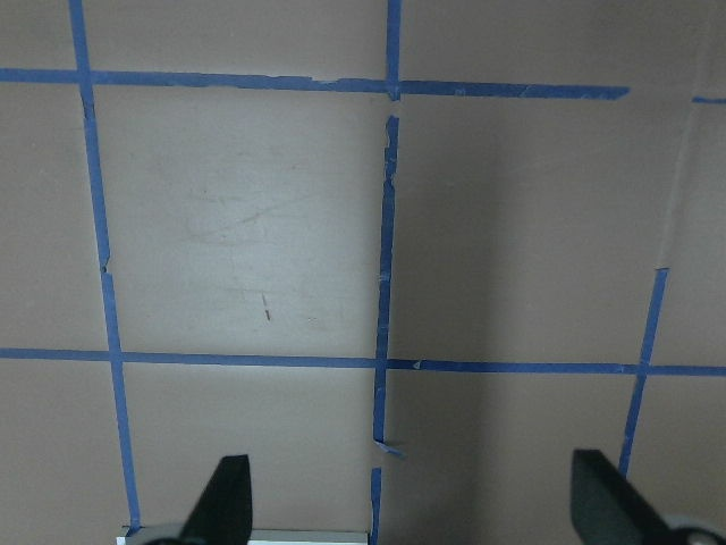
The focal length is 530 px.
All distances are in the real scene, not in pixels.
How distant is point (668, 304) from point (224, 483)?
0.456m

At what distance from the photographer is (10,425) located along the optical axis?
498mm

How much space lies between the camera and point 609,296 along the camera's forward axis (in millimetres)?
464

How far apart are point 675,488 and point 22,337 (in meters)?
0.642

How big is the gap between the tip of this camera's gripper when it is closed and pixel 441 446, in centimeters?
37.0

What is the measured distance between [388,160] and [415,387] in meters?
0.209

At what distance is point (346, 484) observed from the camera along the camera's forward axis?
1.707 feet

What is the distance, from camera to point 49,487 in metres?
0.520

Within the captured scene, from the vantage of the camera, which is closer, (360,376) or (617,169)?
(617,169)

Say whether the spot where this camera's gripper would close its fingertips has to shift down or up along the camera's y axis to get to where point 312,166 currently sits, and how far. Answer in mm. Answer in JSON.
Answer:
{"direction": "up", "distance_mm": 146}

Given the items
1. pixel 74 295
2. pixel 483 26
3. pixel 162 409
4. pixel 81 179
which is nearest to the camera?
pixel 483 26

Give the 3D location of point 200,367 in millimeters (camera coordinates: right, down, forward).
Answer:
(-152, 85, 482)

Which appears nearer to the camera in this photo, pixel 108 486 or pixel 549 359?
pixel 549 359

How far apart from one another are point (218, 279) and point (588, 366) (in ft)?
1.124

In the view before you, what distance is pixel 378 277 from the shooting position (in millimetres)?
457

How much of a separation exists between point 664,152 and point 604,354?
0.598 ft

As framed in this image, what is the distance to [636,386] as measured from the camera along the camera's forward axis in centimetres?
49.0

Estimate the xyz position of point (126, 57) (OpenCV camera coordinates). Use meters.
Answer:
(-0.184, -0.167, 0.403)

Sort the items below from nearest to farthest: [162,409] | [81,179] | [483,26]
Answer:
1. [483,26]
2. [81,179]
3. [162,409]

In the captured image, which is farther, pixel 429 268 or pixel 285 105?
pixel 429 268

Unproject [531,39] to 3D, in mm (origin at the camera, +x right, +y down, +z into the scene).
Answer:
(126, -180, 401)

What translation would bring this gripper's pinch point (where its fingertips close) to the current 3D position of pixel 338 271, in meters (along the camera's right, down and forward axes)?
(-0.036, -0.060, 0.295)

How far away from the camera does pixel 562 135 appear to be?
42.2 centimetres

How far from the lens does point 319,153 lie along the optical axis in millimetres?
425

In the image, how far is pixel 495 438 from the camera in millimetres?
506

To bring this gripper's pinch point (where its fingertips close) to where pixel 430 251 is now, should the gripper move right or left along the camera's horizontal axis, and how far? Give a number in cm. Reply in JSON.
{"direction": "right", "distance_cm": 4.3}

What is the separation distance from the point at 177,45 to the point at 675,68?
15.15 inches
